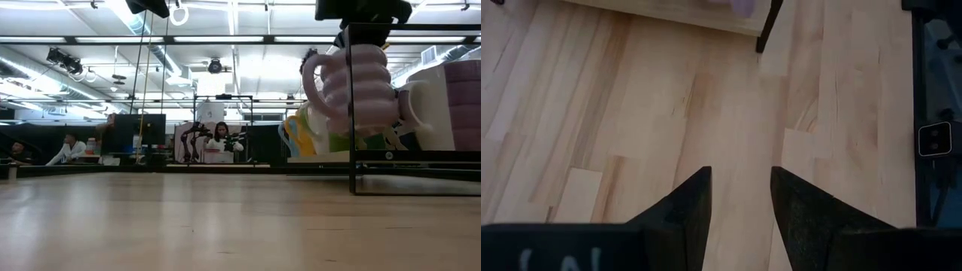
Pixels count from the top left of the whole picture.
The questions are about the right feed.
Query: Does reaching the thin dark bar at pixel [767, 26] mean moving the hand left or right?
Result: My answer: right.
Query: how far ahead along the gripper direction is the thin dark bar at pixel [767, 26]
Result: Approx. 24.9 cm.
